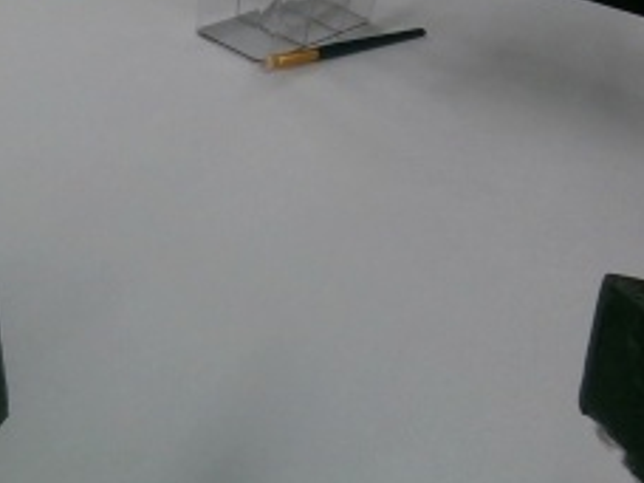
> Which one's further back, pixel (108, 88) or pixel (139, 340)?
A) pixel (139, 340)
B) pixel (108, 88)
B)
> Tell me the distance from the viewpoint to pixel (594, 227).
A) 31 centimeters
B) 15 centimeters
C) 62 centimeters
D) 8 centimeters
A)
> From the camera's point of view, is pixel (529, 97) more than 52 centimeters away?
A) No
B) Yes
A)
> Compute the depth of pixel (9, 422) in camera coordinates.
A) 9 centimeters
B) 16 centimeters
B)
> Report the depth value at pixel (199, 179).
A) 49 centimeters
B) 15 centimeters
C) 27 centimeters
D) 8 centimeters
C)
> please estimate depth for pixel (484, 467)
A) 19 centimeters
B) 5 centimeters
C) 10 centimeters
A)
